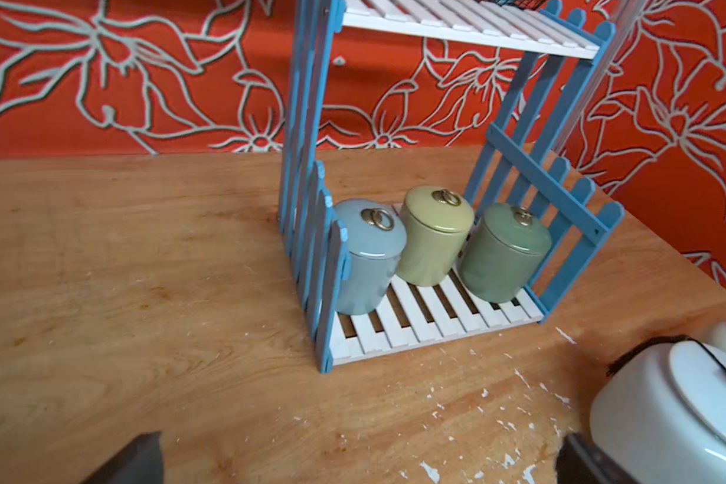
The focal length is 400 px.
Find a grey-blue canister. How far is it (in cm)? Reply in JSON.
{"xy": [363, 252], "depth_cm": 36.1}
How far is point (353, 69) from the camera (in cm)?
64.2
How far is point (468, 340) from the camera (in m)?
0.447
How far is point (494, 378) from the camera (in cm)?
41.8
